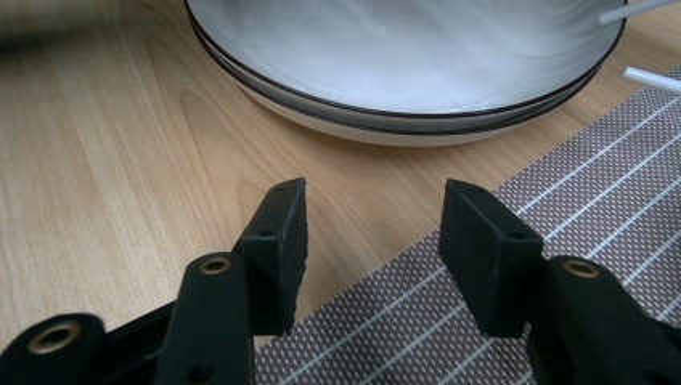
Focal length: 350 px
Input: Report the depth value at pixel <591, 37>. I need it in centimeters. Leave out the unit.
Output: 13.3
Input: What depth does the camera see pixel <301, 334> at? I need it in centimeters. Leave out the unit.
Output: 10.7
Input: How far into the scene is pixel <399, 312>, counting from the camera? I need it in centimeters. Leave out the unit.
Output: 11.1
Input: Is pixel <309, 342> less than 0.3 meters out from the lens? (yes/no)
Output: Yes.
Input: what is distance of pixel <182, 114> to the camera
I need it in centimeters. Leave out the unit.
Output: 15.2
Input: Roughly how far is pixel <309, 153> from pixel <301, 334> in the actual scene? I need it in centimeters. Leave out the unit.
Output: 6.9
